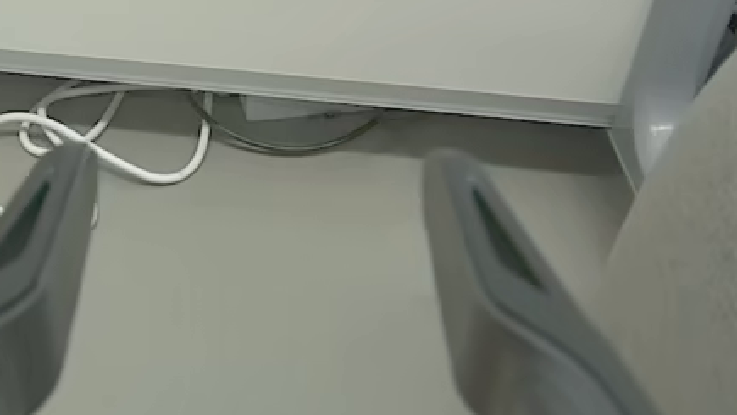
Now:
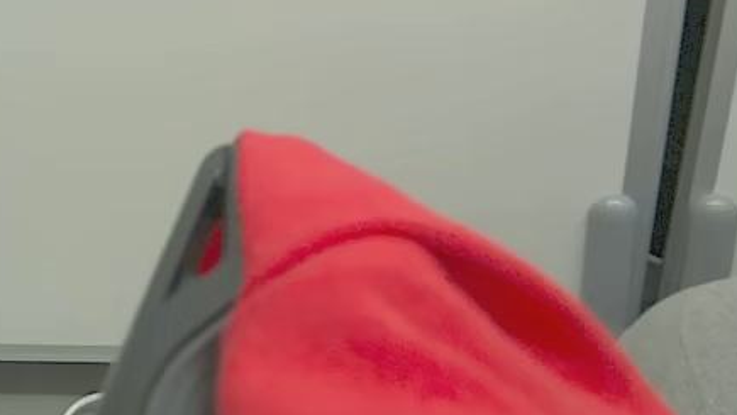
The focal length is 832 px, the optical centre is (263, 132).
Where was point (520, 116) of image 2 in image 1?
out of view
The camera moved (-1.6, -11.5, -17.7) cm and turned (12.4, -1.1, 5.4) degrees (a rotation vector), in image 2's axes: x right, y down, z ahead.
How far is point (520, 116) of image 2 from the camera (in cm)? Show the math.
Same point in image 1: out of view, so can't triangulate
Depth ≈ 67.1 cm
